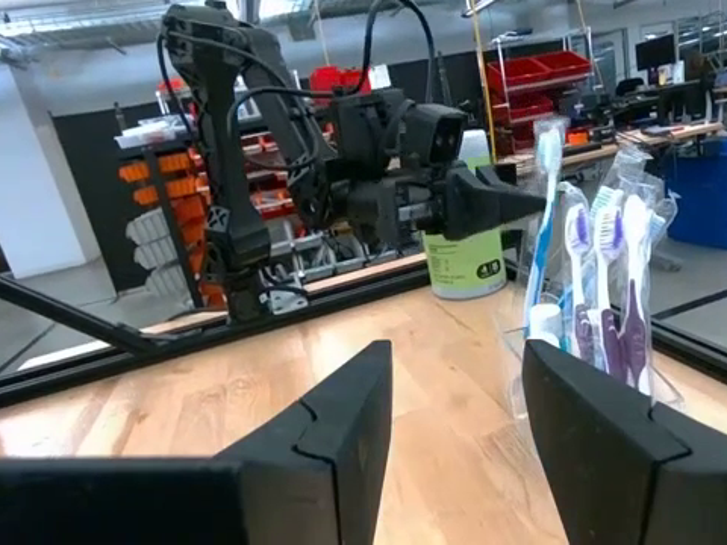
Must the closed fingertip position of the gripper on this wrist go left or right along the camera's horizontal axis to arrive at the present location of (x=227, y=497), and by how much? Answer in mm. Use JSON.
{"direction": "left", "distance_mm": 31}

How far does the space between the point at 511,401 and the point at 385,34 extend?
5257 mm

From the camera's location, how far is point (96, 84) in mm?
4937

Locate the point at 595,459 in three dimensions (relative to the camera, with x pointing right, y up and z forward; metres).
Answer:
(0.035, -0.028, 0.070)

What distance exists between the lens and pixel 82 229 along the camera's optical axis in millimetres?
5188

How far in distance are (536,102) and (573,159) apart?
8.735 ft

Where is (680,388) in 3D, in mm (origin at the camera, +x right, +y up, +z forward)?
(251, -92, 363)

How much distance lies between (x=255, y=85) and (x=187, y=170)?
2.086 meters

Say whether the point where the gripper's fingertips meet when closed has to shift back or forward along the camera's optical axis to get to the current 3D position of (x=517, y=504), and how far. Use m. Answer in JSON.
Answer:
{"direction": "forward", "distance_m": 0.196}

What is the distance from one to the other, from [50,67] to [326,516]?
19.572 feet

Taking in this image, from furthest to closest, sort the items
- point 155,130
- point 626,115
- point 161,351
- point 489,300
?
point 626,115
point 155,130
point 161,351
point 489,300

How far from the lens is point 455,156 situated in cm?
45.1

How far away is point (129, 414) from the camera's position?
55.3 centimetres

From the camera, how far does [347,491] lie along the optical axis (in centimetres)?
6.5

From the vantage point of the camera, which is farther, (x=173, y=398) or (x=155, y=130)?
(x=155, y=130)

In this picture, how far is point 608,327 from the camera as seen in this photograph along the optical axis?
0.243 meters

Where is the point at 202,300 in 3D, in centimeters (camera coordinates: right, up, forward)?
(-84.0, -14.8, 267.4)

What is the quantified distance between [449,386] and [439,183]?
18.7 cm

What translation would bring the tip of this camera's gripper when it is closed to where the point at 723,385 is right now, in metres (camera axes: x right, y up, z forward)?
(0.259, -0.069, 0.247)

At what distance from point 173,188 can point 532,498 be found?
2532 mm

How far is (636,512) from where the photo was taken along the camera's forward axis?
59 mm

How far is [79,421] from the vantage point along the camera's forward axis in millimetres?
565

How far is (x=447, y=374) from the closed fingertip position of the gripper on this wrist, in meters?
0.382

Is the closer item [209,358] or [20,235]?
[209,358]

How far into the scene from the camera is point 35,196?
5066mm

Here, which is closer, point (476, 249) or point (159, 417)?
point (159, 417)

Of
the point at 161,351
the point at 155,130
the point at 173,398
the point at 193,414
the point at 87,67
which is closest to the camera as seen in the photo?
the point at 193,414
